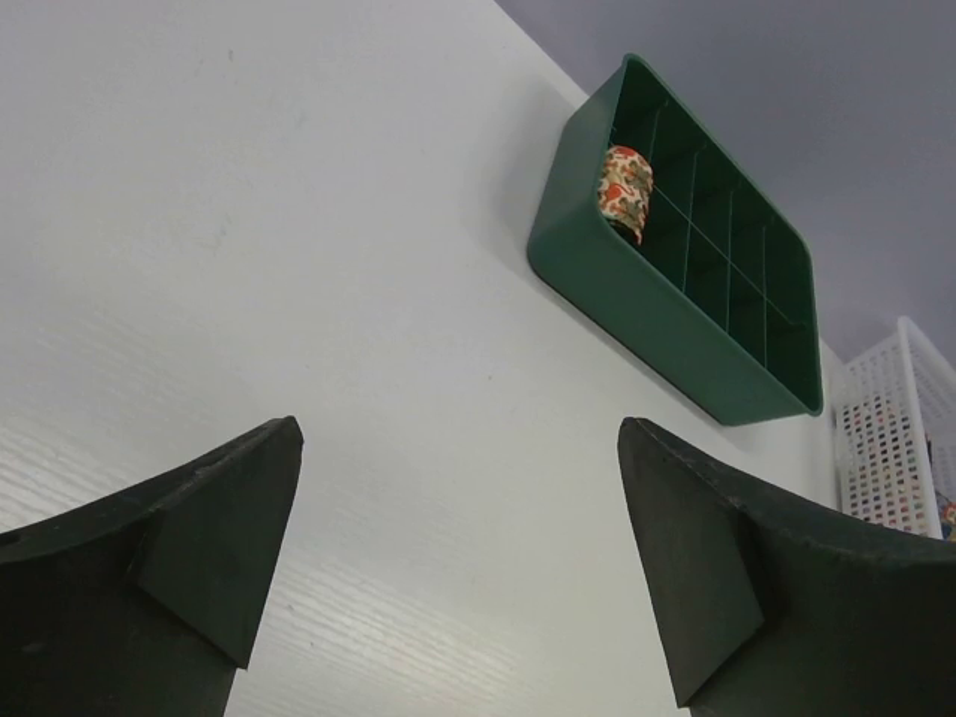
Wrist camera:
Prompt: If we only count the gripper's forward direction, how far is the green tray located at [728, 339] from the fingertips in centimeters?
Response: 22.0 cm

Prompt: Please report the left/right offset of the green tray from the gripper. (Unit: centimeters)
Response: right by 19.9 cm

